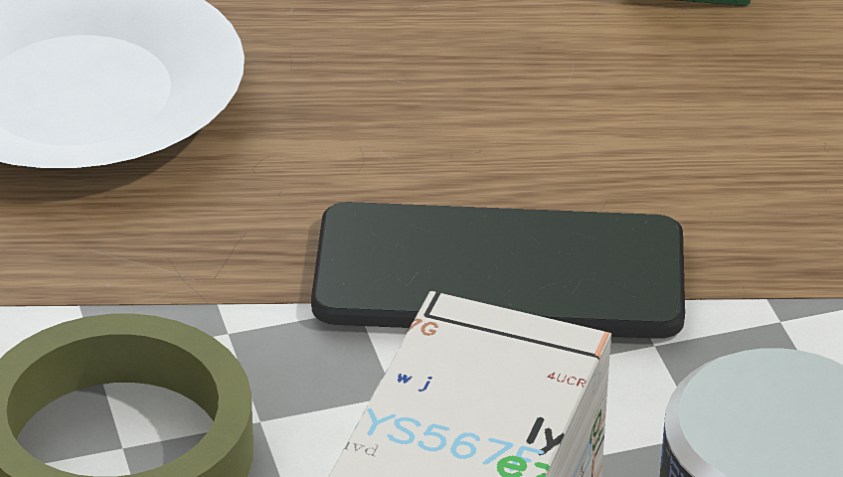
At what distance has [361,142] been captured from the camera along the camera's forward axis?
115.2 centimetres

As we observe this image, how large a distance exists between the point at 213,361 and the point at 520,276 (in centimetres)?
13.4

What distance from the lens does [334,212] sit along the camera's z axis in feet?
3.62

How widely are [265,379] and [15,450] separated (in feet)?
0.36

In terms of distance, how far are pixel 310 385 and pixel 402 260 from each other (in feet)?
0.24

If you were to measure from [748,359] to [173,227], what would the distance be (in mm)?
307

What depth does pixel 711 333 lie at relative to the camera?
3.475 ft

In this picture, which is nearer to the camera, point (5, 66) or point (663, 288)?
point (663, 288)

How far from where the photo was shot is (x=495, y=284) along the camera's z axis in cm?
106.7

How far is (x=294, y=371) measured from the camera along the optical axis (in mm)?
1041

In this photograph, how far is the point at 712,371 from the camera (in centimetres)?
87.7

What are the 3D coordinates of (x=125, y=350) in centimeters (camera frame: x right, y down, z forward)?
(-11.0, 4.2, 102.5)

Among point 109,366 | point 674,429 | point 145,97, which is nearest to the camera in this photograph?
point 674,429

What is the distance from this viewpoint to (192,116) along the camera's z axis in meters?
1.14

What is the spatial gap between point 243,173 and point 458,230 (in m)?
0.10

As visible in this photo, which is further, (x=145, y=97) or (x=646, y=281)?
(x=145, y=97)

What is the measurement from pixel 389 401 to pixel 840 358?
232 millimetres

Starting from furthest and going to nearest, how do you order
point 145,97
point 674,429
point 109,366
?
point 145,97 → point 109,366 → point 674,429

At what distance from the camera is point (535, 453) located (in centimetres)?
87.3

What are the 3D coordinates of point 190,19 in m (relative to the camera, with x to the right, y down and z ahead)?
(-0.100, -0.095, 1.197)

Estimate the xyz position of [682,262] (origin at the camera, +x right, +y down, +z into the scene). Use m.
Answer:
(0.102, 0.010, 1.080)

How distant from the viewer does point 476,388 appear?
897mm

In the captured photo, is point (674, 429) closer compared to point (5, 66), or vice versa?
point (674, 429)
